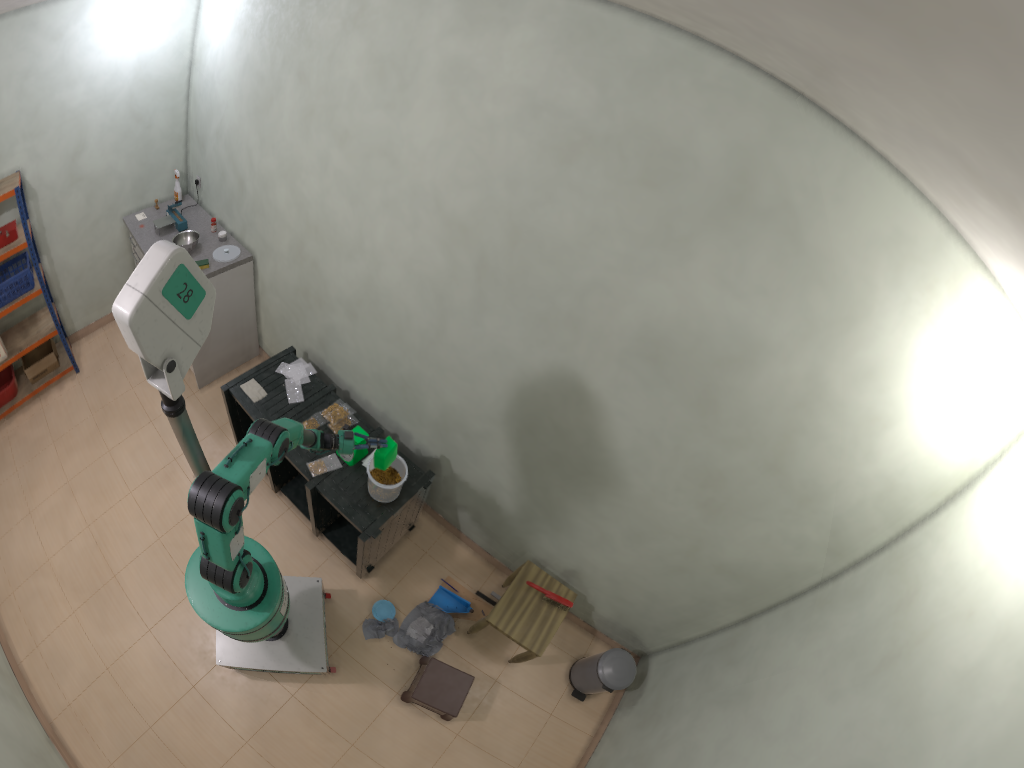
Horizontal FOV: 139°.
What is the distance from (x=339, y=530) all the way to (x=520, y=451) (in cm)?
128.0

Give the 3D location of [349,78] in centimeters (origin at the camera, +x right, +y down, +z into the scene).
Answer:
(-66.0, -124.0, 130.4)

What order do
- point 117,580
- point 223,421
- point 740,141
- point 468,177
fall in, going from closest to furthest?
point 740,141
point 468,177
point 117,580
point 223,421

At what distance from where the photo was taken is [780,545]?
51.98 inches

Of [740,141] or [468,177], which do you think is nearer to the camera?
[740,141]

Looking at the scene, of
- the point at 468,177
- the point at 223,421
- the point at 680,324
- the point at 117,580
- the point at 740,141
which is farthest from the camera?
the point at 223,421

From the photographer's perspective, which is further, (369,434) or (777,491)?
(369,434)

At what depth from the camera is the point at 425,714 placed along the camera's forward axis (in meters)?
1.708

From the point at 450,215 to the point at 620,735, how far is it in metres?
2.640

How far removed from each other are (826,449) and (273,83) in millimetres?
2849

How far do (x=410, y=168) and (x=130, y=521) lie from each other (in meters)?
2.536

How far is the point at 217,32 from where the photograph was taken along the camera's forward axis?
1.514m

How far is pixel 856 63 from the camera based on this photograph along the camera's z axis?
0.326 meters

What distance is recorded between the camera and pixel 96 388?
2.064 metres

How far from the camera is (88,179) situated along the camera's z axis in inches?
64.09

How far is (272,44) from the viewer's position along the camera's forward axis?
138.4cm

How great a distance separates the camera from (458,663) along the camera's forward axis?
1.972 meters

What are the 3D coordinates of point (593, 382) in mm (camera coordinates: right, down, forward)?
(284, -5, 1445)

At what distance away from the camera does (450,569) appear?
7.744 feet

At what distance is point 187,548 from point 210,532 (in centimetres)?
163.7

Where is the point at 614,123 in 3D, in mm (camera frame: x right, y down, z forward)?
(281, -715, 979)

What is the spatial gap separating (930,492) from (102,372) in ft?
15.719

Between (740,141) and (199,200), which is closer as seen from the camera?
(740,141)
